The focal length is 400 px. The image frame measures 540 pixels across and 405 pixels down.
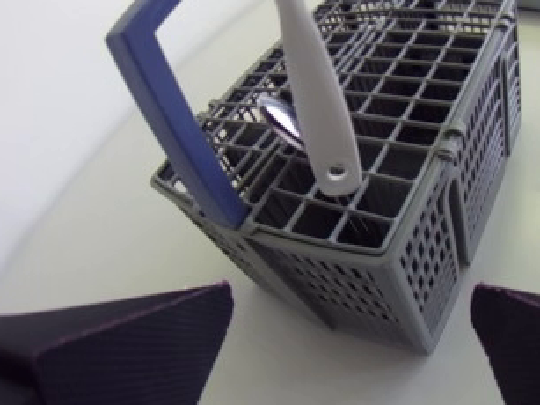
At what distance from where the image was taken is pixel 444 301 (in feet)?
0.64

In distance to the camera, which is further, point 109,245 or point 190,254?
point 109,245

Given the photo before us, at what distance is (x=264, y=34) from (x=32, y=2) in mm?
378

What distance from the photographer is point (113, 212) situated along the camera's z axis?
458 millimetres

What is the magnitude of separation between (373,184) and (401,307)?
0.176 feet

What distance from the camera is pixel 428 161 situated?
141 millimetres

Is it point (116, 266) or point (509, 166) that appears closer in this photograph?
point (509, 166)

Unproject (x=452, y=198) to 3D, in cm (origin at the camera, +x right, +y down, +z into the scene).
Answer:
(8.1, -0.2, 16.4)

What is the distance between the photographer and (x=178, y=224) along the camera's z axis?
38.1cm

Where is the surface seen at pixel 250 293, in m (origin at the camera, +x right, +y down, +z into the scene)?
(-0.016, 0.066, 0.289)

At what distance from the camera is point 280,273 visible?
18.4cm

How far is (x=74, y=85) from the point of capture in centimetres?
55.9

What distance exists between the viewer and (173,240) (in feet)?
1.21

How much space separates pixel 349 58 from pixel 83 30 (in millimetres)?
517

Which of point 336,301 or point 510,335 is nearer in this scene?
point 510,335

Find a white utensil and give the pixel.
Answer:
(303, 58)

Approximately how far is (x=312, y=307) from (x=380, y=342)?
0.05 m

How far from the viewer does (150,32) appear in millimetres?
115
